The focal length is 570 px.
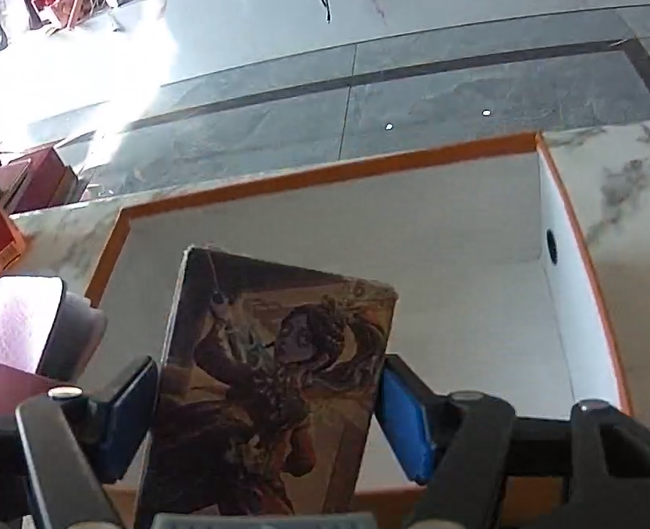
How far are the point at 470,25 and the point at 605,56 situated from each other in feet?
1.404

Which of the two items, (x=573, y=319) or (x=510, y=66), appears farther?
(x=510, y=66)

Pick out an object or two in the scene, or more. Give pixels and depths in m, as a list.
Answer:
- dark illustrated card box (270, 391): 0.127 m

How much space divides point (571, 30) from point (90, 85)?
155.8cm

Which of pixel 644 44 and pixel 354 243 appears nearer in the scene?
pixel 354 243

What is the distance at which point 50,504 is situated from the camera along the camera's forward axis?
0.197 ft

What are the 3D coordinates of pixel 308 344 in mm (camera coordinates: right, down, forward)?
(-4, 18, 129)

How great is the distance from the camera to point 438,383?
37.4 cm

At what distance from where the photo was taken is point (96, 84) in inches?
72.71

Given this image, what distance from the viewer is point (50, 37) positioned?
170.5cm

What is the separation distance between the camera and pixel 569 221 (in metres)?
0.282

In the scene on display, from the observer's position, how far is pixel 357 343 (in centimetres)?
13.0

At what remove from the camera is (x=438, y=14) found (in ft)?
5.085

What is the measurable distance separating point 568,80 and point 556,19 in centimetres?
33.9

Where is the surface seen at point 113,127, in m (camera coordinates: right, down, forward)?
(-0.665, -0.430, 1.732)

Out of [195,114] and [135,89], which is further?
[135,89]

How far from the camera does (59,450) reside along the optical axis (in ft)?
0.242

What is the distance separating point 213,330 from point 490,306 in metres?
0.308
